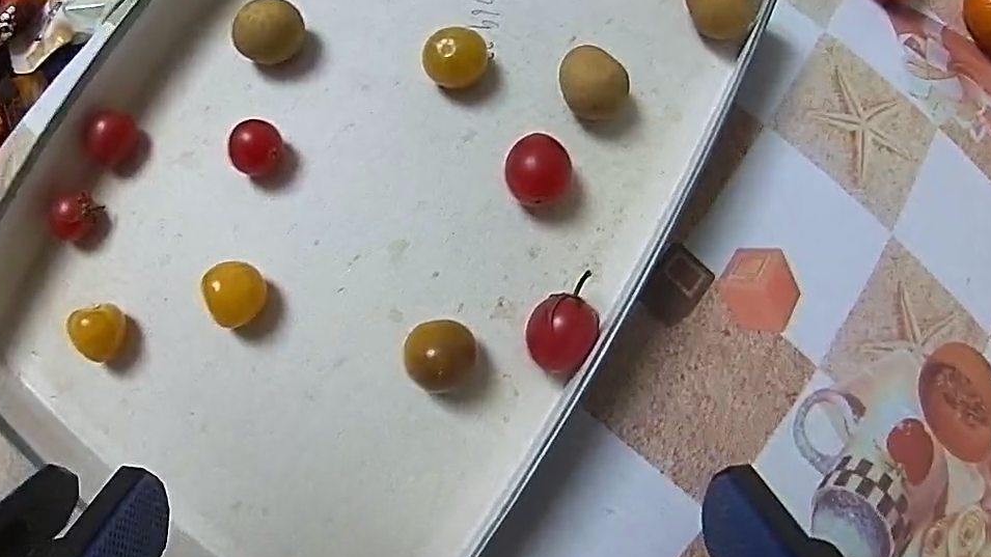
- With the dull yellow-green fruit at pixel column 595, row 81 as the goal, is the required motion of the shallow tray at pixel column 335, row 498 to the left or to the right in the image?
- right
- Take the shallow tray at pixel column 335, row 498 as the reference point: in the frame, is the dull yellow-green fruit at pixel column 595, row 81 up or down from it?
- up
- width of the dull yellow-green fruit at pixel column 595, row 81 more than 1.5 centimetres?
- yes
